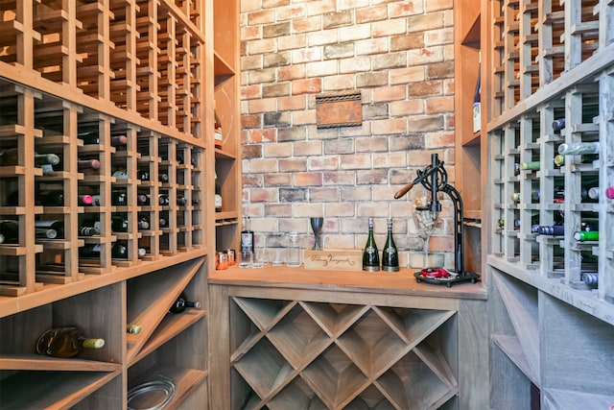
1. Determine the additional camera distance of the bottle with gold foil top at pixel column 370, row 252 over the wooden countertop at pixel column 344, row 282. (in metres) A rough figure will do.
0.3 metres
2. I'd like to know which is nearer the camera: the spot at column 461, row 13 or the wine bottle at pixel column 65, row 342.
the wine bottle at pixel column 65, row 342
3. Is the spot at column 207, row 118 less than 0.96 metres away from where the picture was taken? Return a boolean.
false
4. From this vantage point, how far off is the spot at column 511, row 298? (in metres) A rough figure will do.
1.6 metres
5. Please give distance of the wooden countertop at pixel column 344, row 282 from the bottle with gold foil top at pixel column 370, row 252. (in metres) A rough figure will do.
0.4 metres
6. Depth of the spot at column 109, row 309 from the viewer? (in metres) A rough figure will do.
1.5 metres
